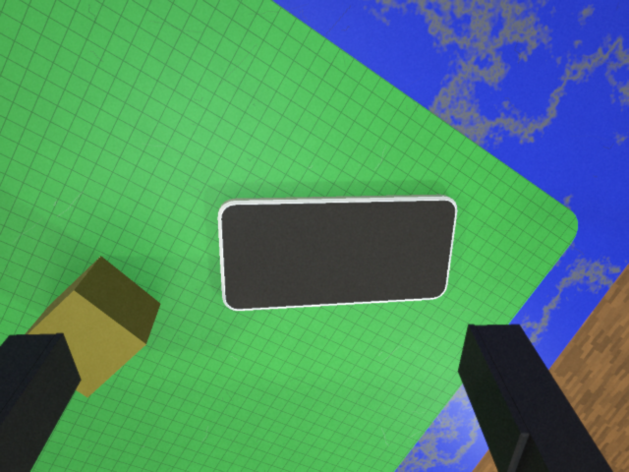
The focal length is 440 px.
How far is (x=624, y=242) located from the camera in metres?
0.308

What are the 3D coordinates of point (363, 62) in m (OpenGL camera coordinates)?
(0.027, 0.095, -0.241)

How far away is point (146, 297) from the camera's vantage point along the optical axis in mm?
260

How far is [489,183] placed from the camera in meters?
0.276

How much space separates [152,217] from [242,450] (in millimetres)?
181

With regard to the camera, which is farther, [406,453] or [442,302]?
[406,453]

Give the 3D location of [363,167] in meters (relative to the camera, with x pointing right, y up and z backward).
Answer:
(0.029, 0.040, -0.260)

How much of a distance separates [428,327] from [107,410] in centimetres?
22.1

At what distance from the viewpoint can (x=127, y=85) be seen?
22.6 cm

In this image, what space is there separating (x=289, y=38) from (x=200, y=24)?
0.149ft

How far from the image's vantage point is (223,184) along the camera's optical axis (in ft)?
0.821

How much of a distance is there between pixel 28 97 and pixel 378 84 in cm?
18.1

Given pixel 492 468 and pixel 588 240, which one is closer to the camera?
pixel 588 240

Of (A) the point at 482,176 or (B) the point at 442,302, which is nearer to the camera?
(A) the point at 482,176

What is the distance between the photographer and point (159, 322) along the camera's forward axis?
10.72 inches

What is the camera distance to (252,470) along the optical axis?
0.323 m

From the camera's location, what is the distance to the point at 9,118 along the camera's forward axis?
22.2cm
